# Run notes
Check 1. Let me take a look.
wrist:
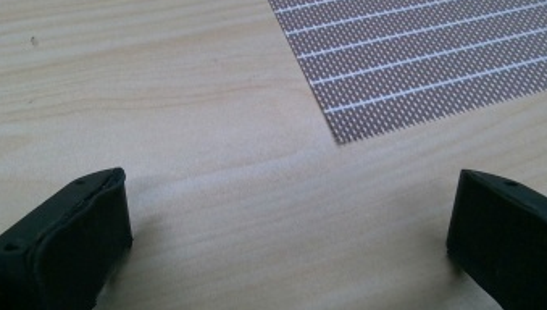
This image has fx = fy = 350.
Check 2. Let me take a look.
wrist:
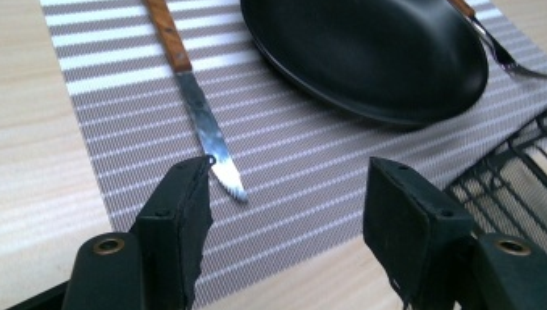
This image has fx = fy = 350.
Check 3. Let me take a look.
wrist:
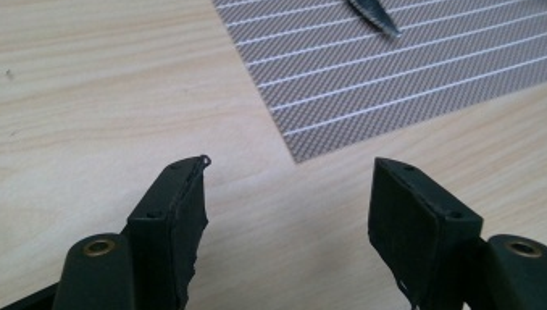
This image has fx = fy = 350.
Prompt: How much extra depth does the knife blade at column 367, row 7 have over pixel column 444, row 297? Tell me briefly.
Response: The gap is 10.1 cm.

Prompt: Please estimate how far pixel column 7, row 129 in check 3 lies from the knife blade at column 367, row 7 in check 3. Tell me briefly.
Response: It's about 16.5 cm.

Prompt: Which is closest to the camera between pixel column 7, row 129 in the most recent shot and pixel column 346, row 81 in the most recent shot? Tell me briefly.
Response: Should be pixel column 7, row 129 in the most recent shot.

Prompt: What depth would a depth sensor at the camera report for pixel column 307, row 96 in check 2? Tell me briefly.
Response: That's 26.5 cm.

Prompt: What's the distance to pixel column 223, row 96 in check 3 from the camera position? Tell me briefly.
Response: The depth is 14.3 cm.

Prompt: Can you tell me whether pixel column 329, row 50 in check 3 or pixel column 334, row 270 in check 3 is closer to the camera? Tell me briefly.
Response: Should be pixel column 334, row 270 in check 3.

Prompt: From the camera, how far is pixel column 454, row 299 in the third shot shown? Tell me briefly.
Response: It's 7.4 cm away.

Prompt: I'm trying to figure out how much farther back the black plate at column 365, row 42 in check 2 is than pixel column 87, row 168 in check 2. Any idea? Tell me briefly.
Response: Roughly 11.4 cm.

